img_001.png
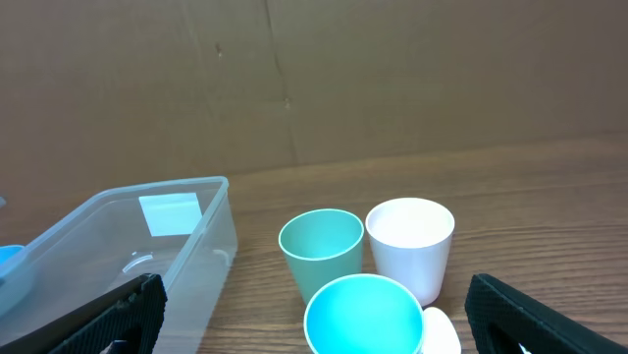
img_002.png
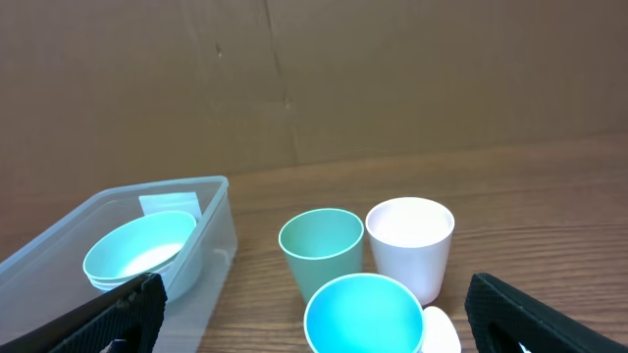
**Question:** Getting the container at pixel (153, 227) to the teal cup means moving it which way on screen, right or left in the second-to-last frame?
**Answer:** right

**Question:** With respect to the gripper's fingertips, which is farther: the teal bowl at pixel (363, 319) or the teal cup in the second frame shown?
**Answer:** the teal cup

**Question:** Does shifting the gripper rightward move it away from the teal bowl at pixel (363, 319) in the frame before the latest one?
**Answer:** nope

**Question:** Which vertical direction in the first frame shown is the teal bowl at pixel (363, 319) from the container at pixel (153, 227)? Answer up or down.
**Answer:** down

